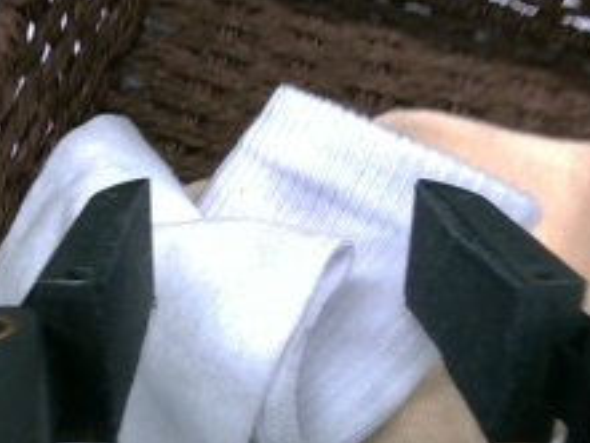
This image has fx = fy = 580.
What distance separates the folded white ribbed sock near 297,308 from the camera?
4.0 inches or so.
Find the distance between the point at 343,17 and the camera.
7.8 inches from the camera.
Quick one: the point at 100,22 or the point at 158,1, which is farther out from the camera?
My answer is the point at 158,1.
Which object, the point at 89,332 or the point at 153,262, has more distance to the camera?
It would be the point at 153,262.
What's the camera's distance to the point at 44,65?
Depth: 5.2 inches.
Using depth, how far is the point at 559,350 from the folded white ribbed sock near 297,308?
About 1.7 inches apart.
I'd like the distance from the camera to the point at 559,350.
The point at 559,350 sits about 2.8 inches away.
